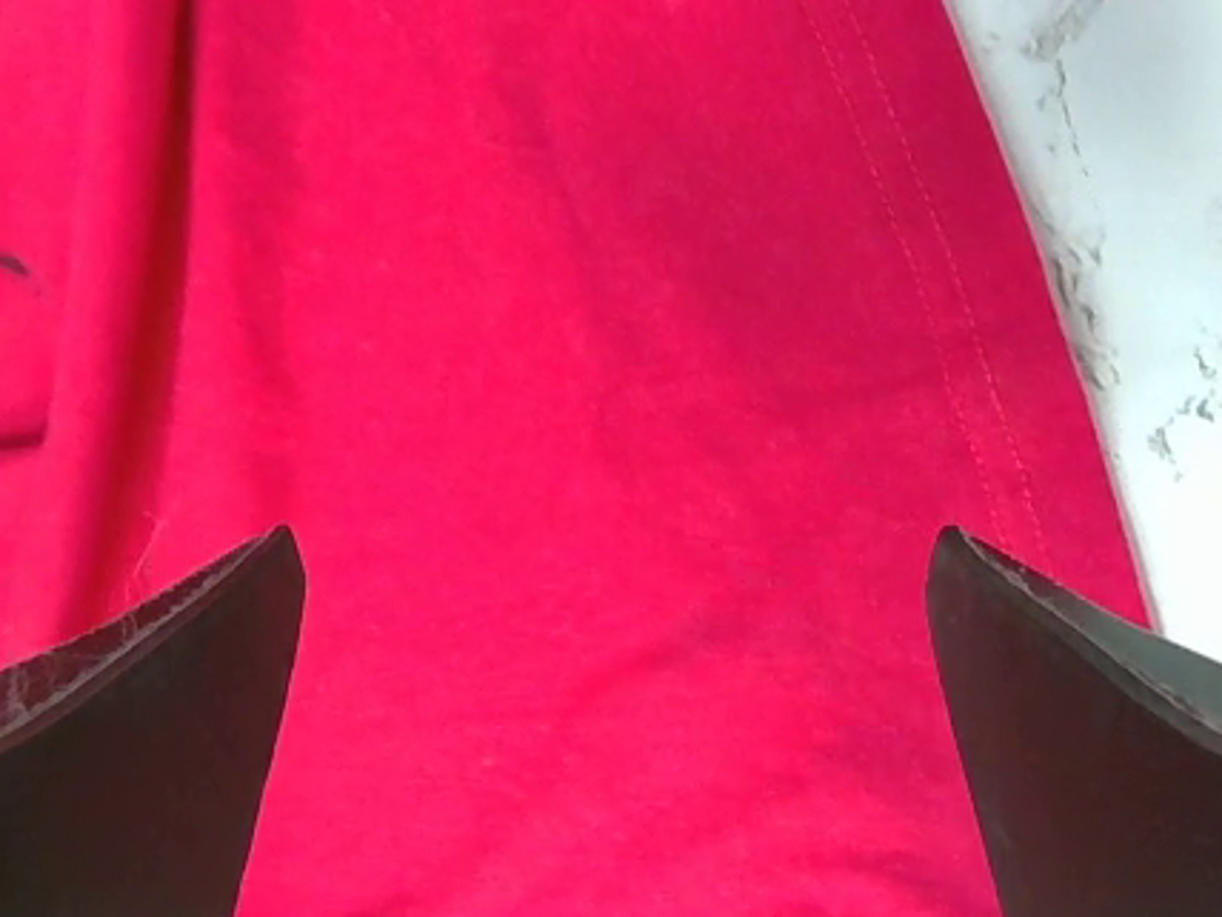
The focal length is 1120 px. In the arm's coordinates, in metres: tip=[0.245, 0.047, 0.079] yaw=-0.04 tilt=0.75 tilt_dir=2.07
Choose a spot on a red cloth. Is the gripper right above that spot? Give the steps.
Red cloth: at (418, 141)
Where the gripper would land: (761, 446)
Gap right in the picture ≈ -0.072 m
Gap up in the picture ≈ 0.054 m
Picture right, in the arm's axes = (cos(yaw), sin(yaw)) = (cos(-0.04), sin(-0.04)) = (0.999, -0.040)
Picture up, in the arm's axes = (-sin(yaw), cos(yaw)) = (0.040, 0.999)
Move = gap right × picture right + gap up × picture up = -0.072 × (0.999, -0.040) + 0.054 × (0.040, 0.999) = (-0.070, 0.057) m
Goal = tip + move = (0.245, 0.047) + (-0.070, 0.057) = (0.175, 0.104) m
Length of the move = √((-0.070)² + 0.057²) = 0.090 m
Lined up (within 0.02 m)? 0.090 ≥ 0.02, so no
